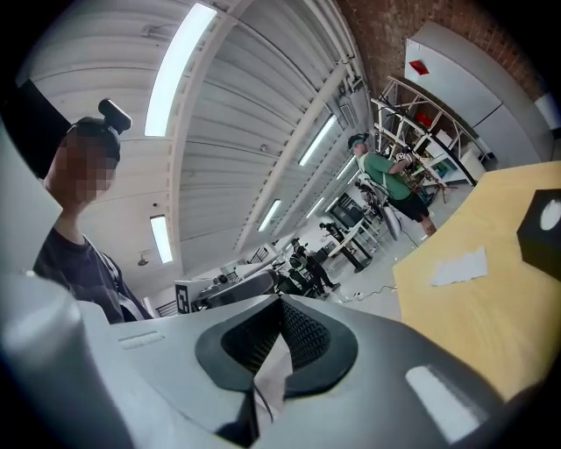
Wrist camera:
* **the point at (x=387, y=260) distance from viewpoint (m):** 2.11
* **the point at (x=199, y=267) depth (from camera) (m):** 3.69
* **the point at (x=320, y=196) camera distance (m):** 4.95
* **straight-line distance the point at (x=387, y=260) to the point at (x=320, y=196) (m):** 3.42
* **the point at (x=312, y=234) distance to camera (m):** 5.11
